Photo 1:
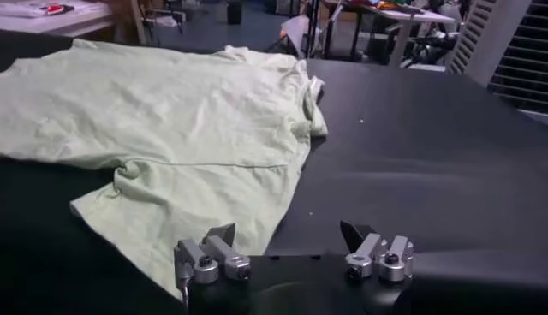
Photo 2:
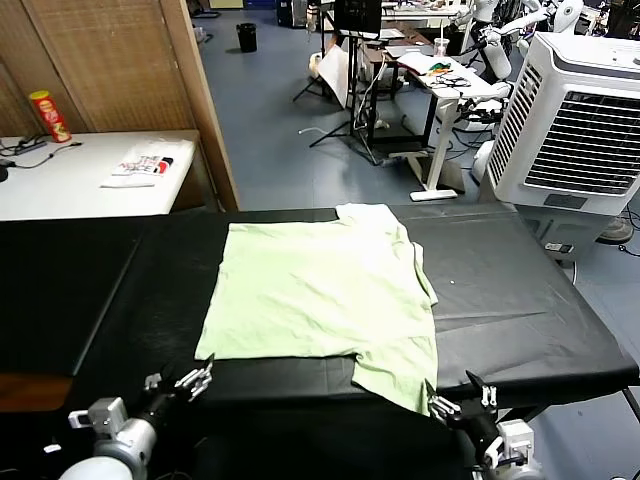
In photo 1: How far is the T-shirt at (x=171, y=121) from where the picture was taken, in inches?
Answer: 15.4 inches
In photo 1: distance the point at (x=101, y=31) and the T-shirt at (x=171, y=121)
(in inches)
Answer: 42.3 inches
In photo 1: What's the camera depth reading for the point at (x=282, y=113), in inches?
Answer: 16.2 inches
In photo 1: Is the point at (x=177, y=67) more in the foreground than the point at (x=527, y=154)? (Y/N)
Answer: N
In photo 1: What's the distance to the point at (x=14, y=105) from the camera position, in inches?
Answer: 15.6 inches
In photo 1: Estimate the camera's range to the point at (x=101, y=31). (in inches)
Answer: 45.6 inches
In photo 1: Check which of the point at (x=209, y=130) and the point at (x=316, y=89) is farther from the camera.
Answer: The point at (x=316, y=89)
